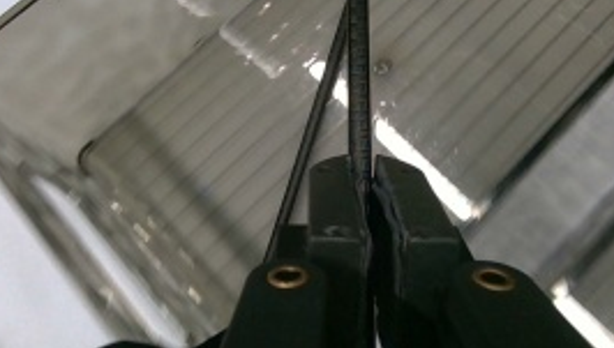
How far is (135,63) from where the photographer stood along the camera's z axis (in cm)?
22.0

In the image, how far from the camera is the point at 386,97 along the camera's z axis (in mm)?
217

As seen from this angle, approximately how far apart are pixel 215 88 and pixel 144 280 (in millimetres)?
90

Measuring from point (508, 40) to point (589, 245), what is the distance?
3.63 inches

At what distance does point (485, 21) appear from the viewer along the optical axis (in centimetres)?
22.1

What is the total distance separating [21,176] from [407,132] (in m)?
0.143

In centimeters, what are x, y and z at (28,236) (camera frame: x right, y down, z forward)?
(-12.3, 2.8, 22.4)

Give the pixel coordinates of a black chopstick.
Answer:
(356,21)

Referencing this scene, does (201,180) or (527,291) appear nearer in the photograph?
(527,291)

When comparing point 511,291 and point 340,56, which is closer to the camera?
point 511,291

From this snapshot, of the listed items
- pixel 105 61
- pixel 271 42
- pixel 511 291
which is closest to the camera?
pixel 511 291

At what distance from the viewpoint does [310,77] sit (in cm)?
22.6

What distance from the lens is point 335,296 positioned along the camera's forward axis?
0.076 metres

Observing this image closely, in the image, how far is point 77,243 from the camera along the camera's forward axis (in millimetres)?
219

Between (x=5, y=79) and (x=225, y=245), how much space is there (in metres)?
0.102

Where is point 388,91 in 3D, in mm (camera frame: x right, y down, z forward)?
(36, -36, 217)

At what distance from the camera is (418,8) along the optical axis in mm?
229

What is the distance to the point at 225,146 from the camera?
0.222 m
